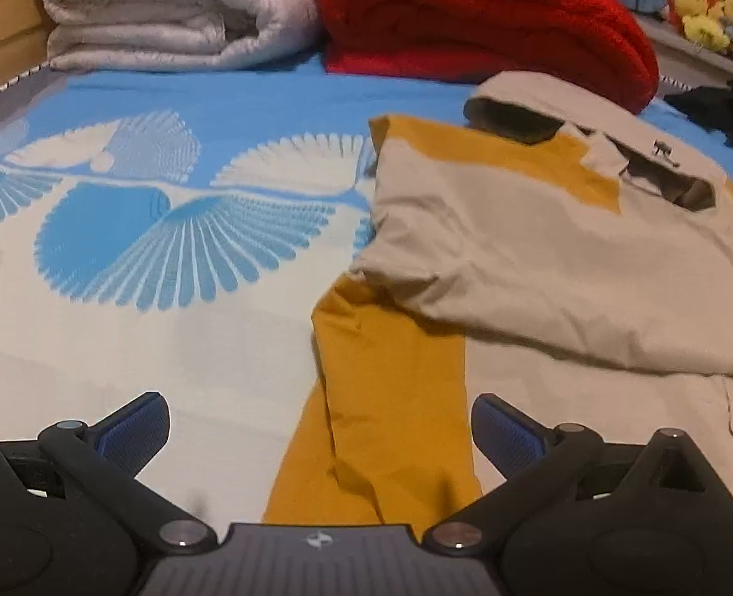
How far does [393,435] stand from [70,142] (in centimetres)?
52.0

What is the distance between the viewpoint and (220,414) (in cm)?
24.1

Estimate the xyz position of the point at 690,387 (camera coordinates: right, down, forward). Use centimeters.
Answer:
(22.2, 6.2, 25.6)

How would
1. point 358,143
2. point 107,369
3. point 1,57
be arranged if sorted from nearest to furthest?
point 107,369, point 358,143, point 1,57

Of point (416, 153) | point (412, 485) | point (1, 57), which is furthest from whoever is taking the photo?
point (1, 57)

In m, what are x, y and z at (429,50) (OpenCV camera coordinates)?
(0.103, -0.376, 0.638)

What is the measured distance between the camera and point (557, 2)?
1.740ft

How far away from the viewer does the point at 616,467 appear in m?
0.09

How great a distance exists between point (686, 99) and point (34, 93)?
1.31 meters

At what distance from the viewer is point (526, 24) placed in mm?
570

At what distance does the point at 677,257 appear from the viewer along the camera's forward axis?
0.32m

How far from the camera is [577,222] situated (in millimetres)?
328

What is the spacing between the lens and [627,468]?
0.09 meters

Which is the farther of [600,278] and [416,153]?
[416,153]

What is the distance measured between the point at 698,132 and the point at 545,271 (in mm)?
736

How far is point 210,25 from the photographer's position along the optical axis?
23.95 inches

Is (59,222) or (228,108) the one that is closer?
(59,222)

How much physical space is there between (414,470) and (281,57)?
67.4 centimetres

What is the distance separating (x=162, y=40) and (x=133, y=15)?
0.09 metres

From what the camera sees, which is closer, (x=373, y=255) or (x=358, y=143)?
(x=373, y=255)

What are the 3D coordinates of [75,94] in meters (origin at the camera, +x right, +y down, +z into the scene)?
(-0.463, -0.328, 0.589)

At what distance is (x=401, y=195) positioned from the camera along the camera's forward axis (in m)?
0.32

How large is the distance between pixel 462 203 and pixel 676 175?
30.7 centimetres
